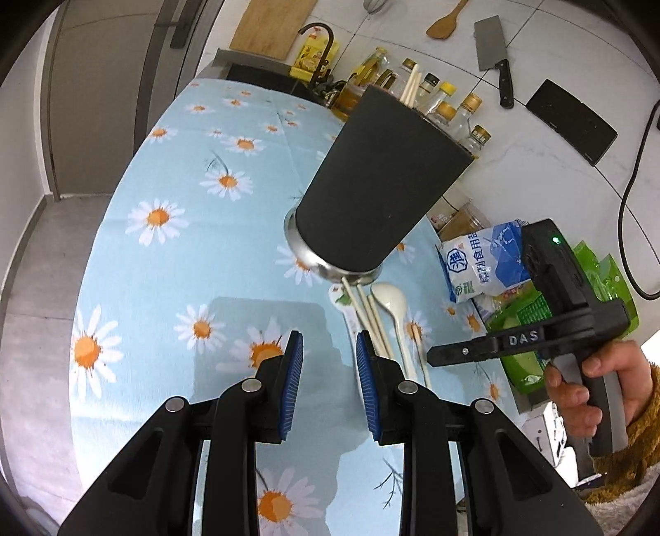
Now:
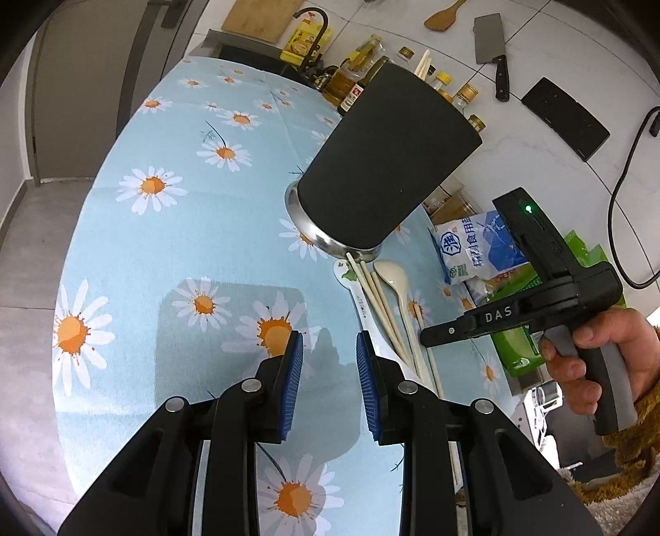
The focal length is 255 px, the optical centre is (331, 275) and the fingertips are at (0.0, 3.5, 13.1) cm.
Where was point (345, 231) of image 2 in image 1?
[341, 255]
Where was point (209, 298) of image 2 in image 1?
[207, 323]
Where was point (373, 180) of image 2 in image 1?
[363, 207]
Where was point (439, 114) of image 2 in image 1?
[423, 137]
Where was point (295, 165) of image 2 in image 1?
[296, 189]
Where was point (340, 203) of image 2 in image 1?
[333, 230]
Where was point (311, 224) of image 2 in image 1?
[307, 250]
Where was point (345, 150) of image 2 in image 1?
[335, 178]
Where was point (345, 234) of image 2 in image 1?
[341, 258]
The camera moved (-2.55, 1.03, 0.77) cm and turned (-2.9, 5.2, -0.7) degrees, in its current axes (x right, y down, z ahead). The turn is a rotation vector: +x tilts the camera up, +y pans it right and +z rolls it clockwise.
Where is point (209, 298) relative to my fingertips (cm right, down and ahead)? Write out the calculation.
Same point in image 1: (207, 323)
Lens distortion: too large to triangulate
Depth ≈ 14.8 cm
Right of the camera ≈ -7.7 cm
Down from the camera ≈ 1.4 cm
Offset = (right, down, depth) − fingertips = (-7.7, 1.4, 14.8) − (0.0, 3.5, 13.1) = (-7.7, -2.1, 1.7) cm
Between the fingers? no
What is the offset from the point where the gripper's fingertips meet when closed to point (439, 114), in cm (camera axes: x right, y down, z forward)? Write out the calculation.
Same point in image 1: (423, 137)
Lens distortion: too large to triangulate
Depth ≈ 13.6 cm
Right of the camera ≈ 7.3 cm
Down from the camera ≈ -11.0 cm
Offset = (right, down, depth) − fingertips = (7.3, -11.0, 13.6) − (0.0, 3.5, 13.1) = (7.3, -14.5, 0.5) cm
Between the fingers? no
